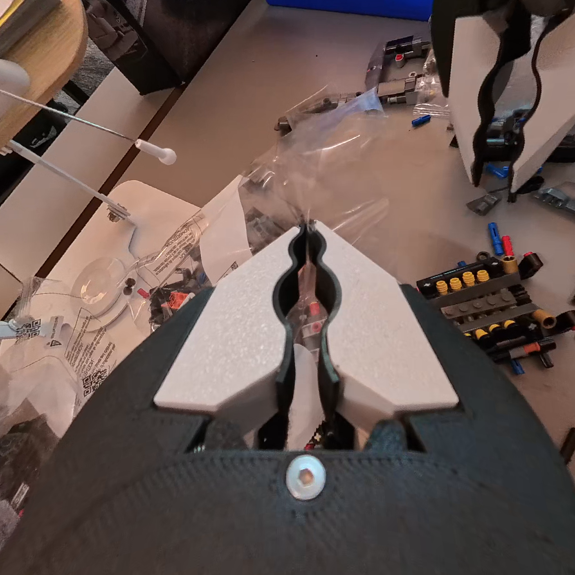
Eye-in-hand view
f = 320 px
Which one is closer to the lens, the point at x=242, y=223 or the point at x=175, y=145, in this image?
point at x=242, y=223
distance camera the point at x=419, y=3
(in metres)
0.271
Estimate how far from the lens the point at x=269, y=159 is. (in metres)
0.303
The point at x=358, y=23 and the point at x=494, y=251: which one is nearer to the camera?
point at x=494, y=251
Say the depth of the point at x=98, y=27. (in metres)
0.335
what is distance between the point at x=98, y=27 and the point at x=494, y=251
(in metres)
0.456
